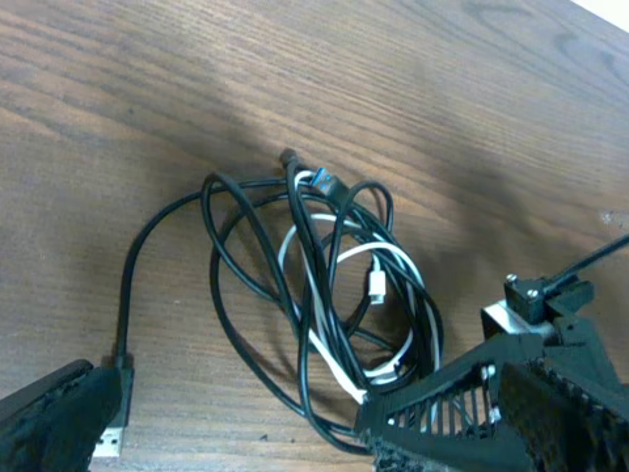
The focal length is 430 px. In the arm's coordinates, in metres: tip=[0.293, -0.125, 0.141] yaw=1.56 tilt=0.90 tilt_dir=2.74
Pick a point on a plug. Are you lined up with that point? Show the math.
Plug: at (106, 445)
Spot straight below the gripper: (185, 388)
Error right in the image ~ -0.040 m
Error up in the image ~ -0.011 m
Image right, in the arm's axes = (cos(yaw), sin(yaw)) = (cos(1.56), sin(1.56)) = (0.011, 1.000)
Image up, in the arm's axes = (-sin(yaw), cos(yaw)) = (-1.000, 0.011)
Move = error right * image right + error up * image up = -0.040 * (0.011, 1.000) + (-0.011) * (-1.000, 0.011) = (0.011, -0.040) m
Goal = tip + move = (0.293, -0.125) + (0.011, -0.040) = (0.304, -0.165) m
Distance to move = sqrt(0.011**2 + (-0.040)**2) = 0.041 m
Lined up (within 0.02 m)? 0.041 >= 0.02, so no
